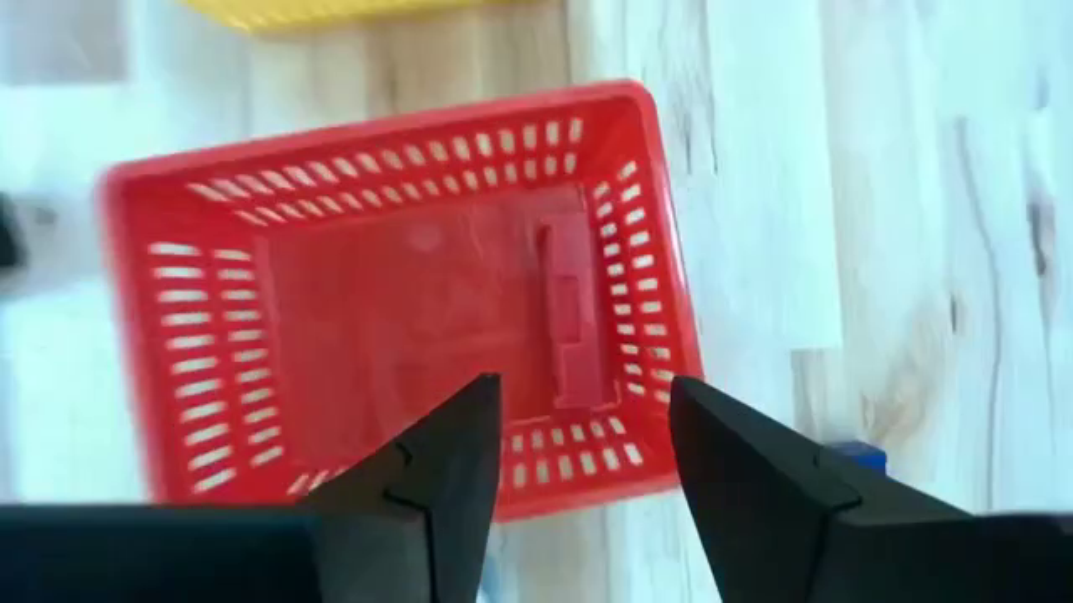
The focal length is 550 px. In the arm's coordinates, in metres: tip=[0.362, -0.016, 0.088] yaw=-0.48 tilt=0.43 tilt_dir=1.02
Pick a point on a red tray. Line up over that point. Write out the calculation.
Red tray: at (203, 285)
Where the gripper would land: (566, 381)
Offset right in the image ≈ -0.115 m
Offset up in the image ≈ 0.029 m
Image right, in the arm's axes = (cos(yaw), sin(yaw)) = (cos(-0.48), sin(-0.48)) = (0.887, -0.462)
Image up, in the arm's axes = (-sin(yaw), cos(yaw)) = (0.462, 0.887)
Move = offset right · image right + offset up · image up = -0.115 · (0.887, -0.462) + 0.029 · (0.462, 0.887) = (-0.089, 0.079) m
Goal = tip + move = (0.362, -0.016) + (-0.089, 0.079) = (0.273, 0.063) m
Length of the move = √((-0.089)² + 0.079²) = 0.119 m
Already lined up (within 0.02 m)? 0.119 ≥ 0.02, so no
